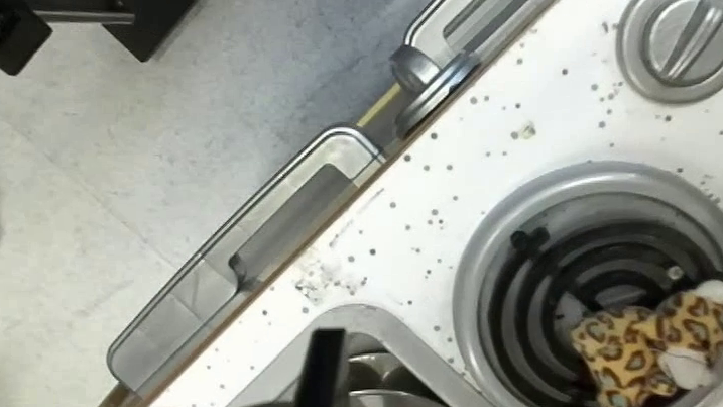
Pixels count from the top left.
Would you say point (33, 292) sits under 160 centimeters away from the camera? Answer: yep
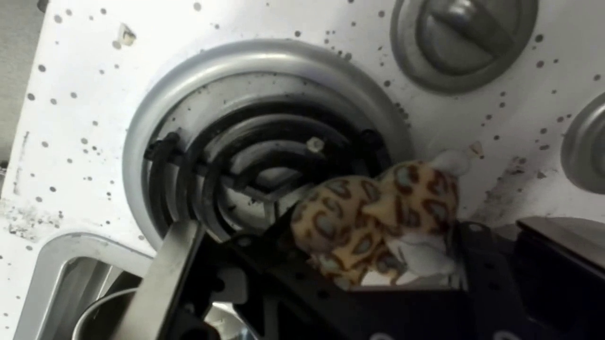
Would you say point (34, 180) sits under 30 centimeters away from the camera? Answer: yep
